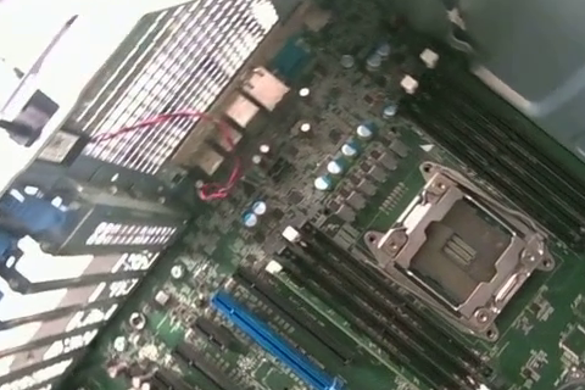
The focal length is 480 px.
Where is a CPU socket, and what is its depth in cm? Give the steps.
Position in the image: (458, 248)
Edge pixels: (406, 209), (518, 289)
Size in pixels = sqrt((518 - 406)^2 + (289 - 209)^2) = 138 px
Actual size: about 8.5 cm
Depth = focal length * actual size / size in pixels = 480 * 8.5 / 138 = 29.6 cm
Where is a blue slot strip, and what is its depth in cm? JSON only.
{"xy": [329, 386], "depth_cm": 29.0}
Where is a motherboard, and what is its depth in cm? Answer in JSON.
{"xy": [407, 246], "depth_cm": 29.4}
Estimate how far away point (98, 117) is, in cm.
18.7
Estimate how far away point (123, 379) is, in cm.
30.5
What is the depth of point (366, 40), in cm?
30.6
